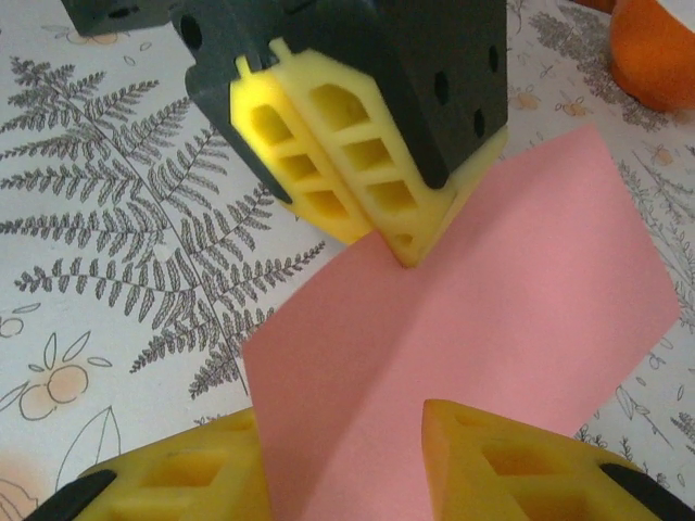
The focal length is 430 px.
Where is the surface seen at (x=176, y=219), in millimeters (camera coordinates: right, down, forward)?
(-64, -15, 154)

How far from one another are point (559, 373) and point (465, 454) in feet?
0.35

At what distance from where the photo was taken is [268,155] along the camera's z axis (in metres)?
0.10

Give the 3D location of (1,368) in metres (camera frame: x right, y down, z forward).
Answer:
(-0.099, 0.031, 0.118)

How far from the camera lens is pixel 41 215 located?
14.2 centimetres

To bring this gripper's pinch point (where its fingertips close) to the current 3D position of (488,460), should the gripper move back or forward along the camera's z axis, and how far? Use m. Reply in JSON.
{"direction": "back", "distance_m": 0.024}

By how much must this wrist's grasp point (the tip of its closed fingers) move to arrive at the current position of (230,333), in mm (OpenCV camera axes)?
(-41, -11, 46)

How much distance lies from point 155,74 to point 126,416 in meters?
0.14

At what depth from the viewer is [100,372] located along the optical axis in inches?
4.89

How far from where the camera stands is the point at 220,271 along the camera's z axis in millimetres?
149

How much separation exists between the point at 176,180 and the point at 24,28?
0.10m

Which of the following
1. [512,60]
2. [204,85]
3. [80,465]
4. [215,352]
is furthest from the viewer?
[512,60]

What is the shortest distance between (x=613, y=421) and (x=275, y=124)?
0.537 feet

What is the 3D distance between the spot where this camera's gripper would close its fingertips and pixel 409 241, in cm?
4.3

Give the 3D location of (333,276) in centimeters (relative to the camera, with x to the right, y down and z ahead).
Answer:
(-0.4, 0.4, 9.4)

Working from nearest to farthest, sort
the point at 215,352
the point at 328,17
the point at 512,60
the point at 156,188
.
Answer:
the point at 328,17 → the point at 215,352 → the point at 156,188 → the point at 512,60

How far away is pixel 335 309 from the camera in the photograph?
3.74 inches

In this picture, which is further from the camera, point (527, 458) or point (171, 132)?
point (171, 132)

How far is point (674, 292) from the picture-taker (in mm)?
202

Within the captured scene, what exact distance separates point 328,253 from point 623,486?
0.12 meters

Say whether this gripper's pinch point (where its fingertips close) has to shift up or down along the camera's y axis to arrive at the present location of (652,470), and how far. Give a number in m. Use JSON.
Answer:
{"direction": "down", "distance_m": 0.042}

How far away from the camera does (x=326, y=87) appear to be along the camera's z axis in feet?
0.26

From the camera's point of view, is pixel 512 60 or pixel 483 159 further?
pixel 512 60

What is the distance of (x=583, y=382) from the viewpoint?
16.0 cm

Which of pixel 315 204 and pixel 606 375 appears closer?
pixel 315 204

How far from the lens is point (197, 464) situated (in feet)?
0.23

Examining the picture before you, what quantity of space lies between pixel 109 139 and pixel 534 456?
17.5 cm
